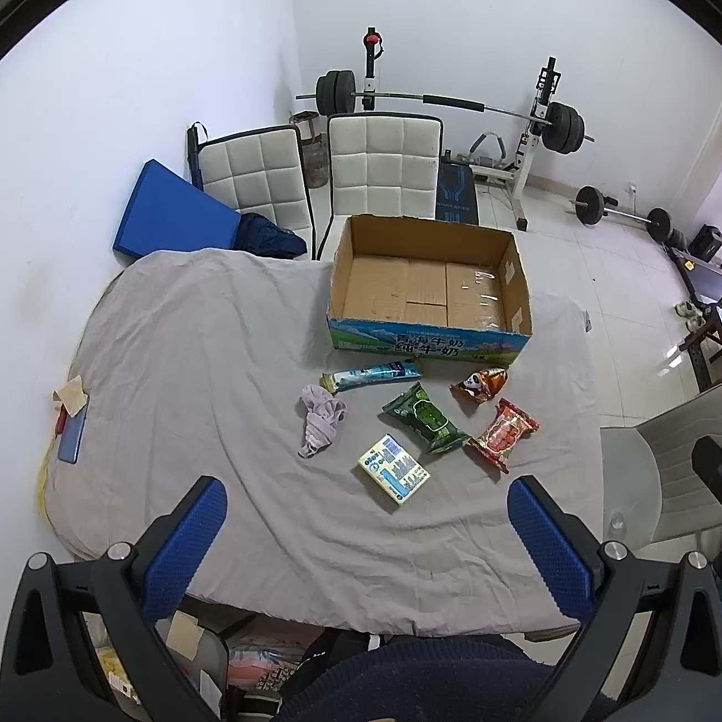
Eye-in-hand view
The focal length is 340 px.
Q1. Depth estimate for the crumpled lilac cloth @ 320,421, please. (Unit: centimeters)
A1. 52.6 cm

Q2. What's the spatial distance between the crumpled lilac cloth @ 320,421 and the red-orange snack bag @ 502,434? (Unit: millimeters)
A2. 293 mm

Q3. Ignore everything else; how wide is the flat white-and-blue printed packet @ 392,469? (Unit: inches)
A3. 2.5 in

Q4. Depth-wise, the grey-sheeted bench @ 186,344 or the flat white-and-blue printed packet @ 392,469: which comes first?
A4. the flat white-and-blue printed packet

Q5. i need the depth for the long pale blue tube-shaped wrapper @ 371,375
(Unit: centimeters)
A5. 56.4 cm

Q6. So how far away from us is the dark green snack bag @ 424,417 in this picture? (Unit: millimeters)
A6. 518 mm

